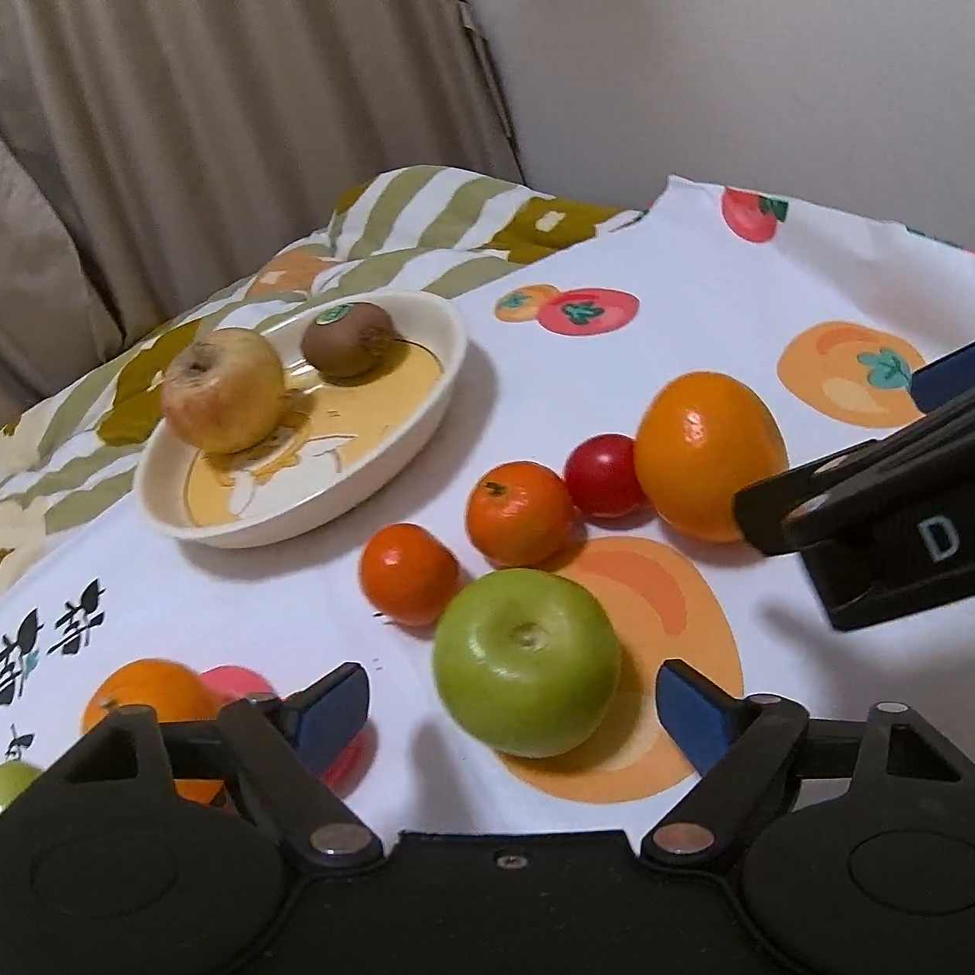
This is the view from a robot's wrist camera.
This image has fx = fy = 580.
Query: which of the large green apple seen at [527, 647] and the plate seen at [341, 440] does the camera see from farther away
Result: The plate sits farther back.
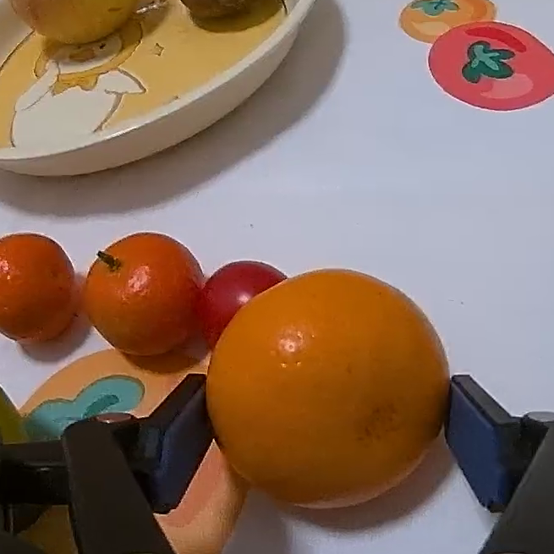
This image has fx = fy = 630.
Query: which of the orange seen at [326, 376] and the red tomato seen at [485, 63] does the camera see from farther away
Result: The red tomato sits farther back.
